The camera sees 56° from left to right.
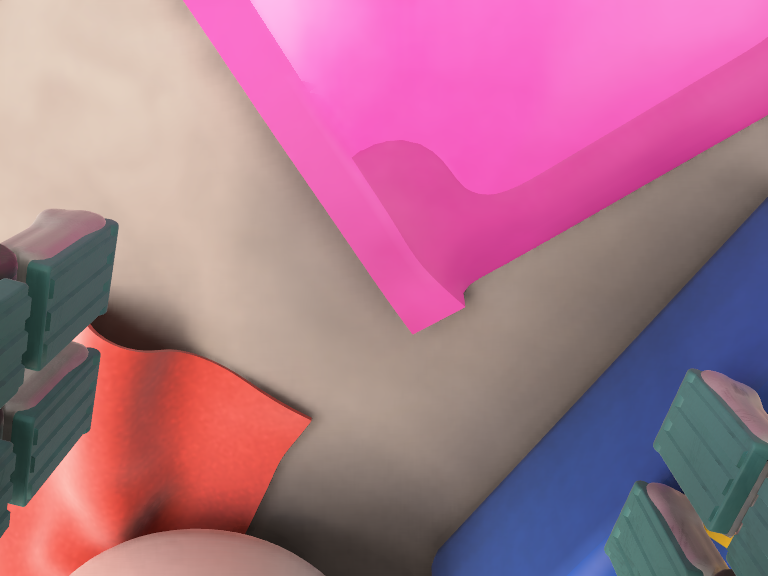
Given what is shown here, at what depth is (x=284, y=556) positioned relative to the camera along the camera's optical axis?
0.677 feet

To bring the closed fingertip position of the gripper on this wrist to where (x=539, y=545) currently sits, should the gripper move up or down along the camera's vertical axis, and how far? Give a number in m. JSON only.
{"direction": "down", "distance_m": 0.042}

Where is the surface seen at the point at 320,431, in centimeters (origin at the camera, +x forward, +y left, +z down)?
(22.2, 1.9, 4.4)

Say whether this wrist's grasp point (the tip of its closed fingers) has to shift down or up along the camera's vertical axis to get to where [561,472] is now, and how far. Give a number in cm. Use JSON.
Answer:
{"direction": "down", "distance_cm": 2.6}

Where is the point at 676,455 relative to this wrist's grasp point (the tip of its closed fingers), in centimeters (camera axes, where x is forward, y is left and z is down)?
(-0.6, -5.8, 0.9)

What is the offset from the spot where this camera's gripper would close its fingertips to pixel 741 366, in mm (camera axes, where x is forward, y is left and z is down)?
(12, -79, -6)

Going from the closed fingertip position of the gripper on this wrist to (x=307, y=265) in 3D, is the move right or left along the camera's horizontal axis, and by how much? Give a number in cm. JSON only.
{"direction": "left", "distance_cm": 2.1}

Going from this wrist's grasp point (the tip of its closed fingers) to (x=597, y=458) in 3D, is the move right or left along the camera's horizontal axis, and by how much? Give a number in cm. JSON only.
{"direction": "right", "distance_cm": 5.5}

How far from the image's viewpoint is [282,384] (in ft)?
0.709

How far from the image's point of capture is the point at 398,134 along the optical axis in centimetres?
18.4

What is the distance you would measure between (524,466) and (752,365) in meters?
0.078

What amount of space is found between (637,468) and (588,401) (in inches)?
1.45

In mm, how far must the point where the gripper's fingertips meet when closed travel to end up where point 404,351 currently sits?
65

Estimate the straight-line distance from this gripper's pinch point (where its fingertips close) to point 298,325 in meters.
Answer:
0.067

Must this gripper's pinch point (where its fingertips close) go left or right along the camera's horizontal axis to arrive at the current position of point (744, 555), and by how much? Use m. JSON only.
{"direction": "right", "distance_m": 0.058}

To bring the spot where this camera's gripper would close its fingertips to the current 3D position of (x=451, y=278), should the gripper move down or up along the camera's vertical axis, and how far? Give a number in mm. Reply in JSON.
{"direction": "up", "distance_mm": 26}

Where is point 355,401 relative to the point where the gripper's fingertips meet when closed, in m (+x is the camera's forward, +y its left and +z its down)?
(0.070, 0.008, 0.010)

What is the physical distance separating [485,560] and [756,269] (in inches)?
4.16

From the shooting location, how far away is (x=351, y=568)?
241mm

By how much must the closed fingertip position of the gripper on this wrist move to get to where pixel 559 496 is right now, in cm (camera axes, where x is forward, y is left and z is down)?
(4.3, -4.7, 3.1)
